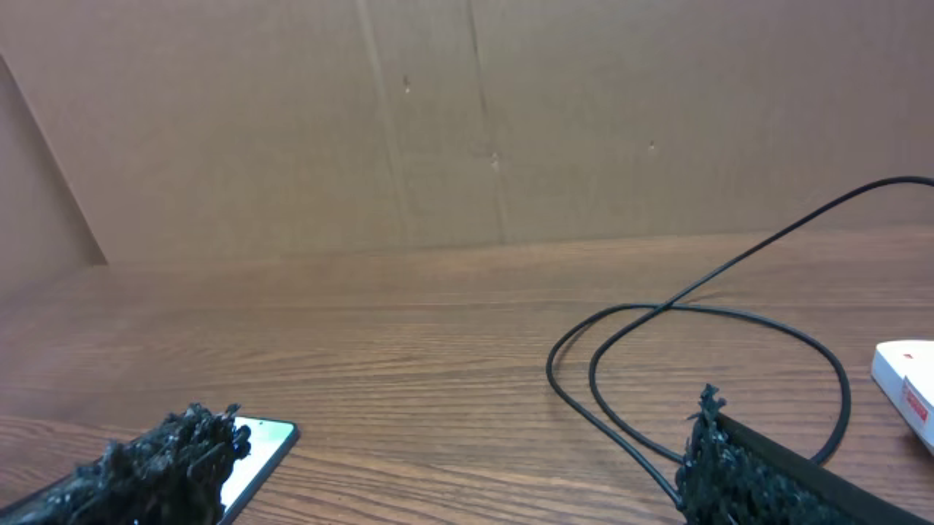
What is the full left/right, up/down, forward/back move of the jaws toward the phone at x=273, y=435?
(A) right: 15.2cm, down: 21.2cm, forward: 21.1cm
(B) left: 15.2cm, up: 21.2cm, forward: 21.1cm
(C) right: 15.2cm, up: 21.2cm, forward: 21.1cm
(D) left: 15.2cm, down: 21.2cm, forward: 21.1cm
(D)
